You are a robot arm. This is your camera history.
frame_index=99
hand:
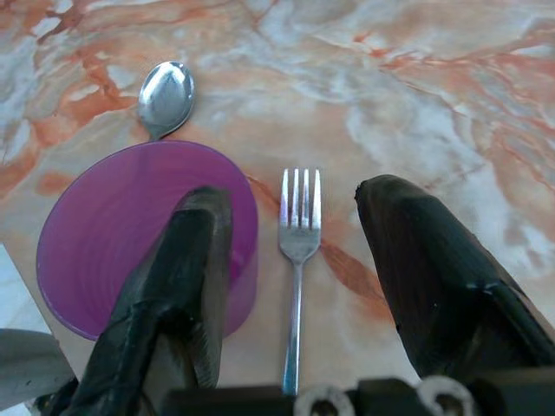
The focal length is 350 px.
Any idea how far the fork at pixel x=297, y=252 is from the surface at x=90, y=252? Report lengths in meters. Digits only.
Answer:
0.099
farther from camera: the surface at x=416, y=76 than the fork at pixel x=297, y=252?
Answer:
yes
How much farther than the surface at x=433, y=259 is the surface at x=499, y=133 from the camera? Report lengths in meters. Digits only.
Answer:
0.156
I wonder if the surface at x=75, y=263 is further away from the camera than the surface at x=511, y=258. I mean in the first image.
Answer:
no
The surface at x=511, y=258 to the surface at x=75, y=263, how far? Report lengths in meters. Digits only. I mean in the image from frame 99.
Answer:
0.203
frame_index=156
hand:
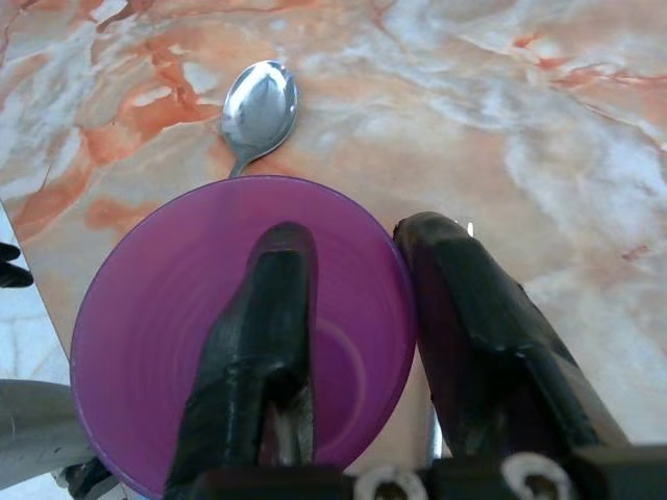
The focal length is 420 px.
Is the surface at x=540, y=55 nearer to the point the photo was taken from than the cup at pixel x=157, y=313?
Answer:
no
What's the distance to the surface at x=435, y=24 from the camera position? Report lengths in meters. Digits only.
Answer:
0.262
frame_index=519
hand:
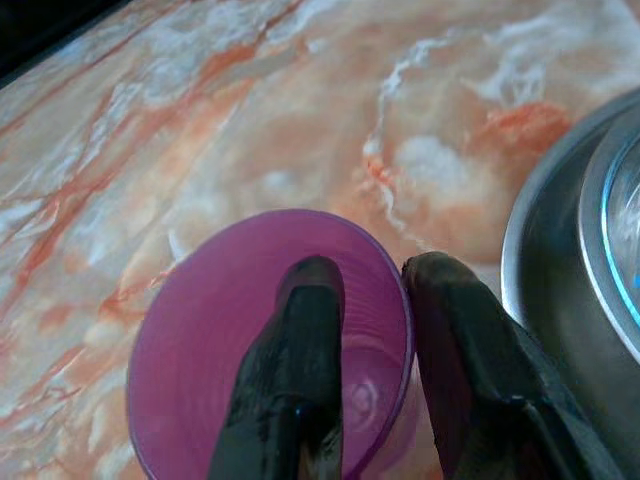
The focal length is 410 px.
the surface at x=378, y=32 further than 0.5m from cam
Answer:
no
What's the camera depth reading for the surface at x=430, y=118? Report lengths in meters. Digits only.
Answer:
0.233
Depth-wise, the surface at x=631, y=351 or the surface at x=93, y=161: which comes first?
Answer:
surface at x=631, y=351
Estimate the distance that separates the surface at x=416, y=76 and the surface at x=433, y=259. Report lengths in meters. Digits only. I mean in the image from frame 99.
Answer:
0.228
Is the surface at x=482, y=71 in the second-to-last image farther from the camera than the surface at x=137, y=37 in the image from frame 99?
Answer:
no
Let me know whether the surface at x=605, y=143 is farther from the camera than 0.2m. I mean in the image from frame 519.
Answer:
no
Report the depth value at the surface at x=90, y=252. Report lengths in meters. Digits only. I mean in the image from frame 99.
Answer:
0.132
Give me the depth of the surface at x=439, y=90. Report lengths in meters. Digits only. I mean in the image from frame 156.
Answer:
0.230
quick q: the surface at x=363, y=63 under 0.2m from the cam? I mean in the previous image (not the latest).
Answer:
no
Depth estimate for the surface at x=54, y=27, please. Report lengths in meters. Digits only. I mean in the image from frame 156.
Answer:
0.307
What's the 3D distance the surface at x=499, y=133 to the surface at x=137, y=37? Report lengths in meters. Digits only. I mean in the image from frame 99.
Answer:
0.303
